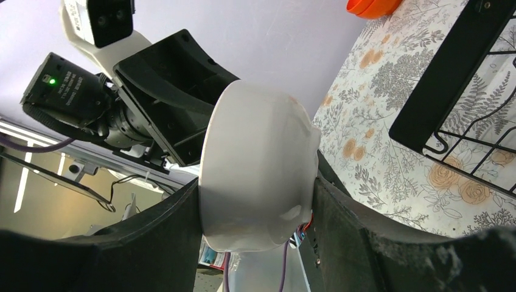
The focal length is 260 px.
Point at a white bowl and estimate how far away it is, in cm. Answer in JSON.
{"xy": [262, 140], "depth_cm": 12.4}
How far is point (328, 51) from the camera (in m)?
0.731
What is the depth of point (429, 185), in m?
0.305
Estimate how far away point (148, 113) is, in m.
0.209
